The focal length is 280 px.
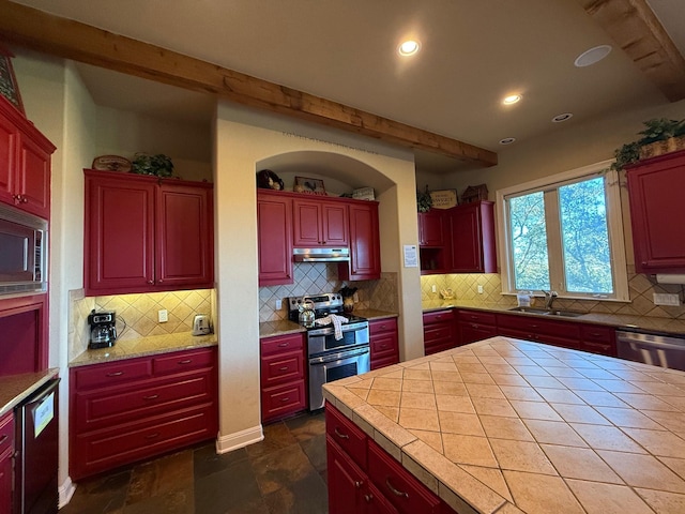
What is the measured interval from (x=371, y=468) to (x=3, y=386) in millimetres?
1922

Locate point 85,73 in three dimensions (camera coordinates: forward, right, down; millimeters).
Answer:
(2158, -1959, -1397)

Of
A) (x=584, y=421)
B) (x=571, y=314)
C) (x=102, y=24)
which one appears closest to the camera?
(x=584, y=421)

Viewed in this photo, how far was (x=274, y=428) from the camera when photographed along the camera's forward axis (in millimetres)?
2607

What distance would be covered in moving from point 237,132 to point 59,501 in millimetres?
2872

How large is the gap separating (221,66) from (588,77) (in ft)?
10.1

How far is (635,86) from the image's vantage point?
259cm

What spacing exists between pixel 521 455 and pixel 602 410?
1.65 feet

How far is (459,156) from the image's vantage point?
378 centimetres

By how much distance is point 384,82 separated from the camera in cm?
246

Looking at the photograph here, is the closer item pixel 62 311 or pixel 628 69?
pixel 62 311

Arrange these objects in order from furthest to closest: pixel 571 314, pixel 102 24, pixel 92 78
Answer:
pixel 571 314 → pixel 92 78 → pixel 102 24

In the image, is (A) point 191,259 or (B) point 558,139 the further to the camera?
(B) point 558,139

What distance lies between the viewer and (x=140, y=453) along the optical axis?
213 centimetres

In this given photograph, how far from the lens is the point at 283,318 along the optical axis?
11.1 feet

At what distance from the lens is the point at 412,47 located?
6.76 feet

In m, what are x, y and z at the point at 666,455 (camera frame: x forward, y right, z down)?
(0.81, 0.92, 0.56)

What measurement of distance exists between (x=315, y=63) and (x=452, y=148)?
7.12 ft

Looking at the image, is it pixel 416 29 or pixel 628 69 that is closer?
pixel 416 29

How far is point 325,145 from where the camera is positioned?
3004 mm

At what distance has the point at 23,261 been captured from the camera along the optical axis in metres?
1.54

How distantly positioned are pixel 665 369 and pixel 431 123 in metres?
2.82

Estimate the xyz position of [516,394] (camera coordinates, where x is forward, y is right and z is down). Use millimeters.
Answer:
(1219, 747, 591)
